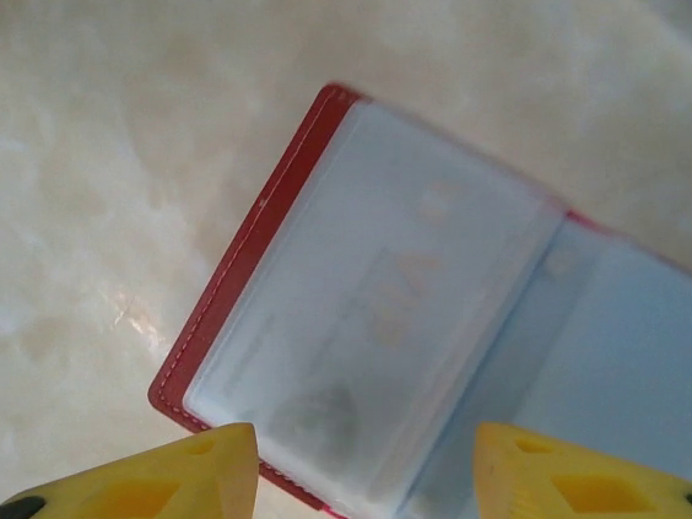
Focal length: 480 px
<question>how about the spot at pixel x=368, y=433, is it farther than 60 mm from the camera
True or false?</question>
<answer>true</answer>
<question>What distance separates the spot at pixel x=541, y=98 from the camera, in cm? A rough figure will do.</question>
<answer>Close to 13 cm.</answer>
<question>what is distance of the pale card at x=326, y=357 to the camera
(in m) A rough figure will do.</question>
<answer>Somewhere near 0.13 m.</answer>
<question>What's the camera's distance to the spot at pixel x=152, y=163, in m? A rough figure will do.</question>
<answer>0.15 m or so.</answer>
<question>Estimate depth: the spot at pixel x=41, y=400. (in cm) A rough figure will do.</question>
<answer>Depth: 14 cm.</answer>
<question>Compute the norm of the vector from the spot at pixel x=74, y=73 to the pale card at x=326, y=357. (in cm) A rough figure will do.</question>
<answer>Roughly 12 cm.</answer>
